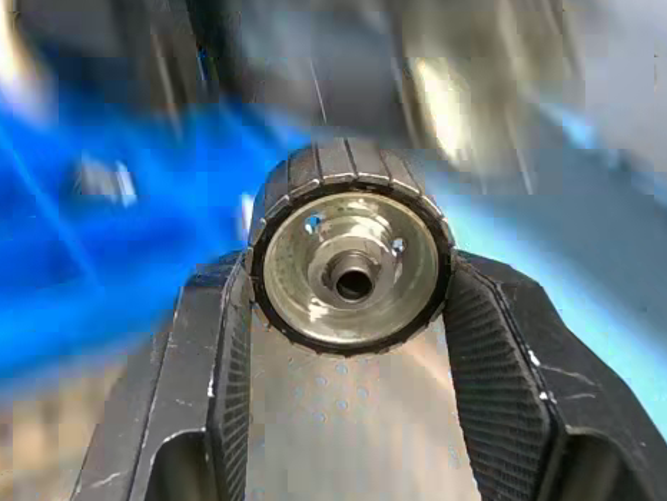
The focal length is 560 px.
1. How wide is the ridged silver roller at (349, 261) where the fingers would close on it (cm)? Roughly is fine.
3 cm
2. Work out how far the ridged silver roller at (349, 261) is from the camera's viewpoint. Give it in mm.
90 mm
